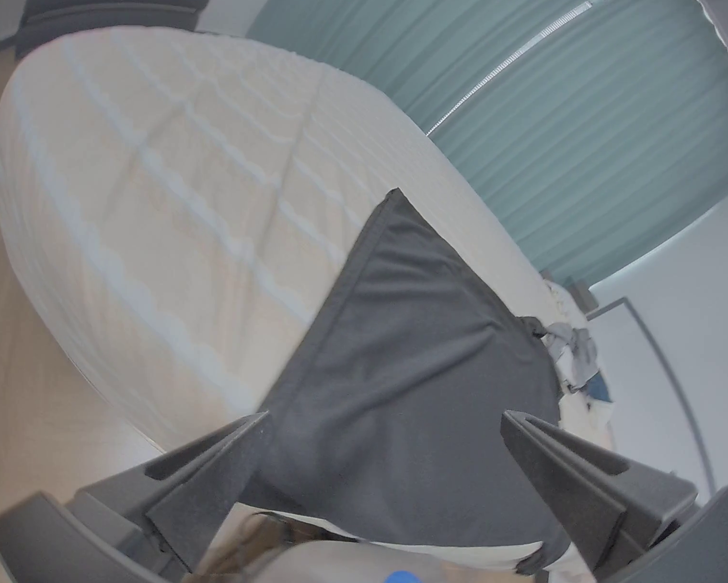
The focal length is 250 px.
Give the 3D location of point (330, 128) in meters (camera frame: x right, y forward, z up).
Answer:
(-0.062, 0.389, 0.284)

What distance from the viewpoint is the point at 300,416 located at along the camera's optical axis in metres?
0.143

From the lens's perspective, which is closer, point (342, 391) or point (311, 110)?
point (342, 391)

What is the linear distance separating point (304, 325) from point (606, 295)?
7.631ft

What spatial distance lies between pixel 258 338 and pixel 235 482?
3.81 inches

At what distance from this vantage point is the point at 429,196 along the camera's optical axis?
0.537m

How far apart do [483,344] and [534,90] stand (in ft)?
5.534

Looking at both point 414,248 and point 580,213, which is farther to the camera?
point 580,213

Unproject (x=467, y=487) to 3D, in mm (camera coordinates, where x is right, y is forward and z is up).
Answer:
(97, 188, -190)

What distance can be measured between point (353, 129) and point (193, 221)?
42.7cm

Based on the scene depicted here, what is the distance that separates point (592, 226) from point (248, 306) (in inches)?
84.57

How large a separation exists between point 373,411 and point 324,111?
0.504m

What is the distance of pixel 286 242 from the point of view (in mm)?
206

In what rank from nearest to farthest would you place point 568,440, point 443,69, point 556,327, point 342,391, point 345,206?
point 568,440 < point 342,391 < point 345,206 < point 556,327 < point 443,69

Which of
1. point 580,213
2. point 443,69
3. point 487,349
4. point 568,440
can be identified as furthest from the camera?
point 580,213

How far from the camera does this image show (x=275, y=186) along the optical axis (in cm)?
22.4

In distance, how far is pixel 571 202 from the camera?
1318 mm

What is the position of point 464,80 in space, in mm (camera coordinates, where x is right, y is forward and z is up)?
(580, 1160, 1288)

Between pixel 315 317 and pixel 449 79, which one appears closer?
pixel 315 317

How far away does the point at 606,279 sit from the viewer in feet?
4.992

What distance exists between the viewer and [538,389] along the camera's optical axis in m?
0.404

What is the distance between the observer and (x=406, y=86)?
4.242 feet

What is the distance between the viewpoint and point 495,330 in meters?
0.389
